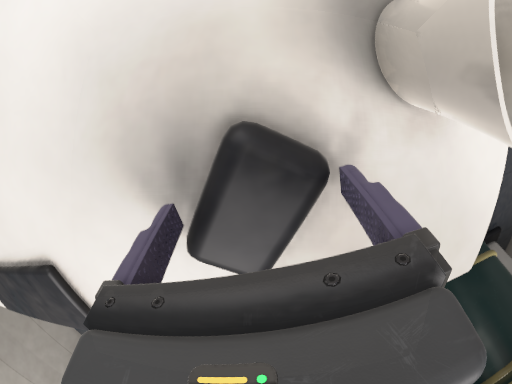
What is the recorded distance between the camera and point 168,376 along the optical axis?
3.9 centimetres

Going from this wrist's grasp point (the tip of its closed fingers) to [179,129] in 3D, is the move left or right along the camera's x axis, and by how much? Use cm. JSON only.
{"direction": "left", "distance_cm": 5.1}

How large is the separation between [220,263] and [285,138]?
3.76 inches

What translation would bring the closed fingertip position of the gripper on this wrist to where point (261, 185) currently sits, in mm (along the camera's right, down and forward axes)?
(3, -8, -21)

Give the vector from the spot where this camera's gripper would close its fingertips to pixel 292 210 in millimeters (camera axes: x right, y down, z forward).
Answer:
(21, 7, -13)

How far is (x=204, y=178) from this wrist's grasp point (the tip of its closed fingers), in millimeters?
40

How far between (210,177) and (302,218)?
6.2 centimetres

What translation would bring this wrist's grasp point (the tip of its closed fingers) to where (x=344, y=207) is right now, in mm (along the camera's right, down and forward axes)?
(68, 8, 21)

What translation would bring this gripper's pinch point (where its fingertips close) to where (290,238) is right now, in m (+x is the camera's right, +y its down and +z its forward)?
(0.023, 0.027, 0.003)

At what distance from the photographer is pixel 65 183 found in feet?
0.534

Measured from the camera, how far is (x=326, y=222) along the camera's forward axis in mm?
180

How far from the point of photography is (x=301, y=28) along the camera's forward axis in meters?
0.116

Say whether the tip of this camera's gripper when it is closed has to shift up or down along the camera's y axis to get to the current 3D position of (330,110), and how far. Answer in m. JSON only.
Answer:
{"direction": "up", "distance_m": 0.056}

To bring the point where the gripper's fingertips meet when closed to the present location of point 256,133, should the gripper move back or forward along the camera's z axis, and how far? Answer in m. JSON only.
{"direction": "back", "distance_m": 0.029}

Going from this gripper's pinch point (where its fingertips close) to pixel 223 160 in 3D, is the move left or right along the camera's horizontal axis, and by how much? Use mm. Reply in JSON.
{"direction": "left", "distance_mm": 18}

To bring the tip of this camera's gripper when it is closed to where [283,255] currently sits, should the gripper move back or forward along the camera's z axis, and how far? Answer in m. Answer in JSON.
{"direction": "forward", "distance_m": 0.043}

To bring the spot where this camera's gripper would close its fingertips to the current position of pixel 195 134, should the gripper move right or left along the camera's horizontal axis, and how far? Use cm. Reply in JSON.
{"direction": "left", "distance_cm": 4.0}

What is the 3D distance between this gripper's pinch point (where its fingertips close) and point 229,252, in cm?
4.1

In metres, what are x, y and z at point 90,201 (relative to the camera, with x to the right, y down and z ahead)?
(-0.145, 0.008, 0.171)

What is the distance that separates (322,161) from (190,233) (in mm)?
99
